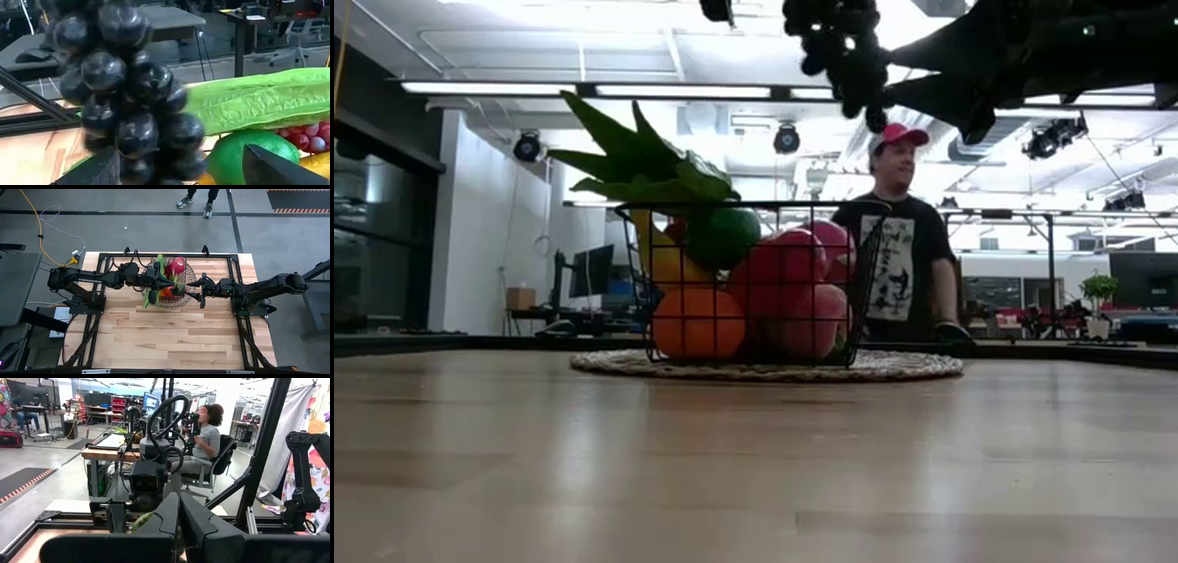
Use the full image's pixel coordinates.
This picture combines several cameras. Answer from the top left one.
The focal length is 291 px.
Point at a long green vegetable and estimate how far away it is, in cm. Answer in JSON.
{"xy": [278, 98], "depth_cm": 25.9}
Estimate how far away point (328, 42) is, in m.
3.351
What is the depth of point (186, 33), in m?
0.975
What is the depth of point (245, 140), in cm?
26.2
